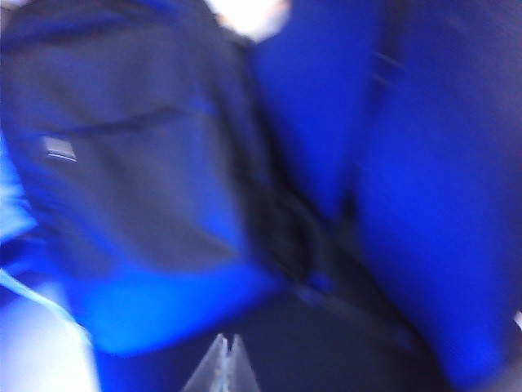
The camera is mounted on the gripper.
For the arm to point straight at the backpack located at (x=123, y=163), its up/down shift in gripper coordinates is 12.2 centimetres down.
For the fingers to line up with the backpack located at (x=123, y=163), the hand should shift 17.1 centimetres to the left.
